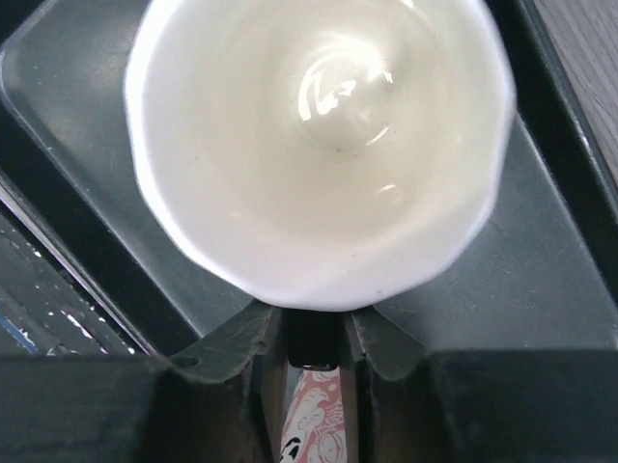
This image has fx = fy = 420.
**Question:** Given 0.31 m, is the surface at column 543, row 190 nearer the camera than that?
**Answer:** yes

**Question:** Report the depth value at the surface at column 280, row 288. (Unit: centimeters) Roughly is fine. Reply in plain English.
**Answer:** The surface at column 280, row 288 lies at roughly 11 cm from the camera.

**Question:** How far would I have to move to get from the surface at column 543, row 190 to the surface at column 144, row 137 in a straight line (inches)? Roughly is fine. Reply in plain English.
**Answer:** The distance separating the surface at column 543, row 190 and the surface at column 144, row 137 is roughly 7 in.

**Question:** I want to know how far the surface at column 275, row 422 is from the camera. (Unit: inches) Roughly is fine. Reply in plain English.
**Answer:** In camera coordinates, the surface at column 275, row 422 has a depth of 5 in.

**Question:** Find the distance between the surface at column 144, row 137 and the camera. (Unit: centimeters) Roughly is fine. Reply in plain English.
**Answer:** The distance between the lens and the surface at column 144, row 137 is 10 cm.

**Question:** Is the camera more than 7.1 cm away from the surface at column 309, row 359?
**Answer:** yes

